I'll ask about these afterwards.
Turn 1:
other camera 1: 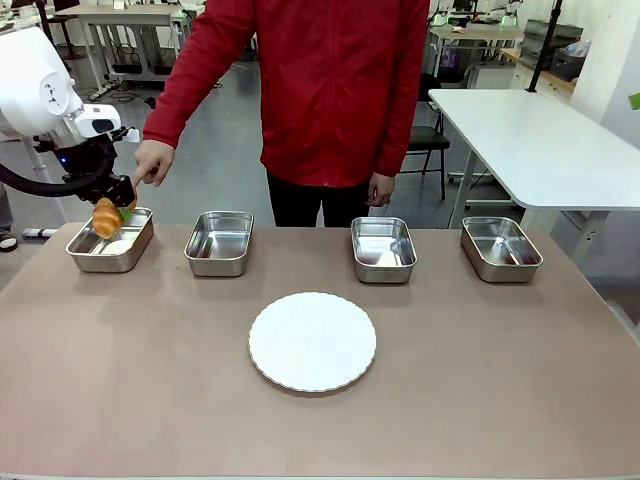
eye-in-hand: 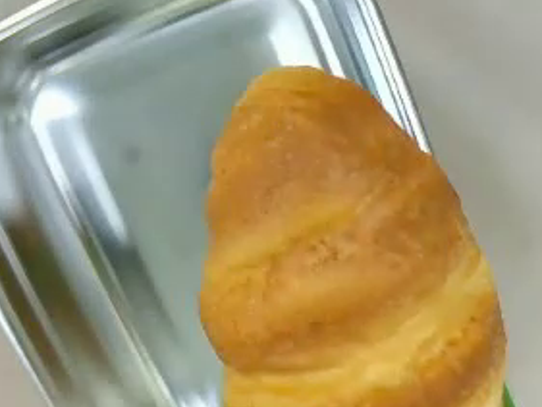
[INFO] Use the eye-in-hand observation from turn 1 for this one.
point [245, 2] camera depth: 22 cm
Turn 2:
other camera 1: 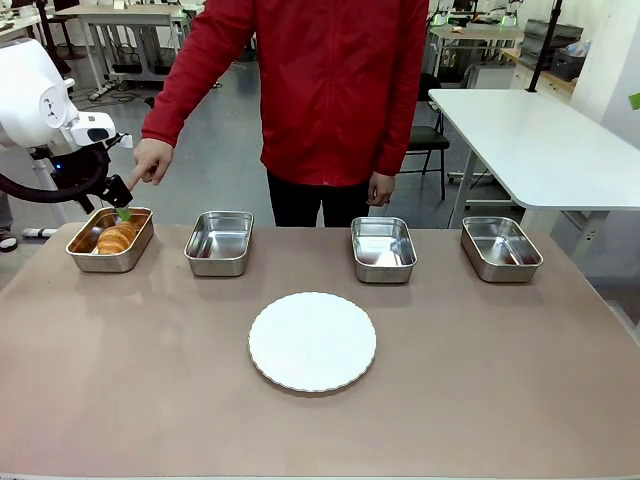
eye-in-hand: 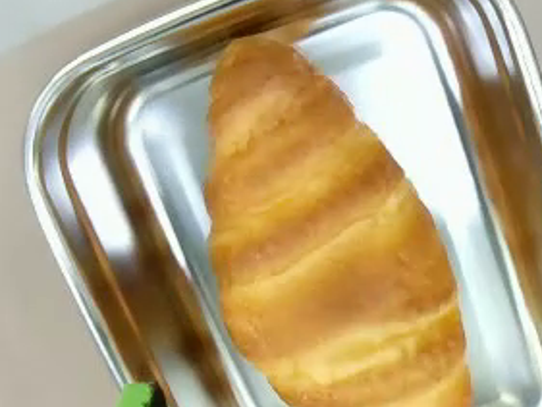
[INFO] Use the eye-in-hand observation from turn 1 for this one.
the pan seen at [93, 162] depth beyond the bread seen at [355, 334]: 13 cm
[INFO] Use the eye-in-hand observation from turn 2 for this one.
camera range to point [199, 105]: 22 cm
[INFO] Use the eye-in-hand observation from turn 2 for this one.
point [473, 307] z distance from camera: 23 cm
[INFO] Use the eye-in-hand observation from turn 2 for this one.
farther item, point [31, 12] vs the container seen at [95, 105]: point [31, 12]
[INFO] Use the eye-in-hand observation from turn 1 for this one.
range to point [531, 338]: 25 cm
